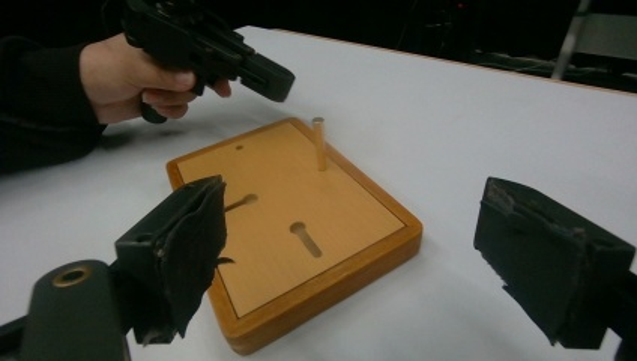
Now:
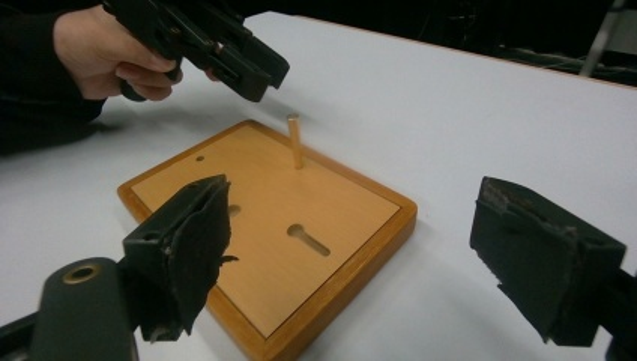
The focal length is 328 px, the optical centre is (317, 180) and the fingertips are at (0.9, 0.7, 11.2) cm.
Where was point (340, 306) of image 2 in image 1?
[326, 304]
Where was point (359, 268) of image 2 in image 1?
[344, 275]
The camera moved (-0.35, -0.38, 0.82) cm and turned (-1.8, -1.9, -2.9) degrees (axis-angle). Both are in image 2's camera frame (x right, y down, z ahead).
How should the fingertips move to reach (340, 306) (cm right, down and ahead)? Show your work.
In image 1: (326, 304)
Lens distortion: small
Corrected for the turn = (326, 304) rotated by (1.8, 1.9, 2.9) degrees = (331, 293)
Shift in y = 293 - 306 = -13 px
Pixels from centre = 293 - 180 = 113 px
Depth = (focal length * move down - pixels from centre * move ahead) / shift = (328 * (-0.38) - 113 * 0.82) / (-13) = (-124.64 - 92.66) / (-13) = -217.3 / (-13) = 16.7 cm
Right of the camera = (x - centre x) * depth / focal length = (340 - 317) * 16.7 / 328 = 1.2 cm
Down from the camera = (y - centre y) * depth / focal length = (306 - 180) * 16.7 / 328 = 6.4 cm
Offset = (right, down, depth) - fingertips = (1.2, 6.4, 16.7) - (0.9, 0.7, 11.2) = (0.3, 5.7, 5.5) cm
Between the fingers? no
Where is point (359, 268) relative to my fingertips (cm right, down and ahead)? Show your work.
In image 1: (344, 275)
Lens distortion: small
Corrected for the turn = (344, 275) rotated by (1.8, 1.9, 2.9) degrees = (350, 266)
Shift in x = 350 - 359 = -9 px, too small to triangulate
Estimated depth ~ 16.4 cm
Right of the camera = (x - centre x) * depth / focal length = (359 - 317) * 16.4 / 328 = 2.1 cm
Down from the camera = (y - centre y) * depth / focal length = (268 - 180) * 16.4 / 328 = 4.4 cm
Offset = (right, down, depth) - fingertips = (2.1, 4.4, 16.4) - (0.9, 0.7, 11.2) = (1.2, 3.7, 5.2) cm
Between the fingers? no
